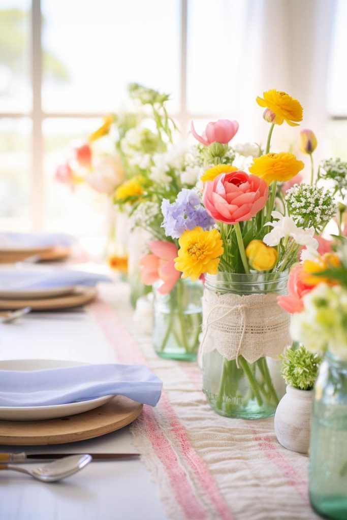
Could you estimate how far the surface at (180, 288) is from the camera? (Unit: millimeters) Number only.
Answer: 1383
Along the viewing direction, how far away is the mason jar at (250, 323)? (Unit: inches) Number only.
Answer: 43.5
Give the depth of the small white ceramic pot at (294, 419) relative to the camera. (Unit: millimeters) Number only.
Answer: 1023
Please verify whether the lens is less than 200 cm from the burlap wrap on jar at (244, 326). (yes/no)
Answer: Yes.
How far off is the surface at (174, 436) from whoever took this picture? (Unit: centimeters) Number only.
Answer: 107.3
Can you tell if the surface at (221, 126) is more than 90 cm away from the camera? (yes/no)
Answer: Yes.
